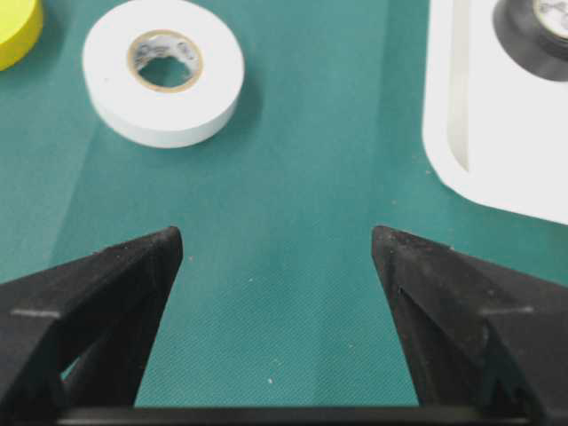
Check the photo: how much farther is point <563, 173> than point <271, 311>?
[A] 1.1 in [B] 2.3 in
[B]
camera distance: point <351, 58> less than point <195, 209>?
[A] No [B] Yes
[A]
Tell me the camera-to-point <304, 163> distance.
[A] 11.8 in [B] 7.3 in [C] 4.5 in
[A]
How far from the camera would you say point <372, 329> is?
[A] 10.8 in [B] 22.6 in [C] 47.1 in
[A]
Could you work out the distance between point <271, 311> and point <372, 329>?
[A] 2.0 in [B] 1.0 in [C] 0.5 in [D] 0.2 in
[A]
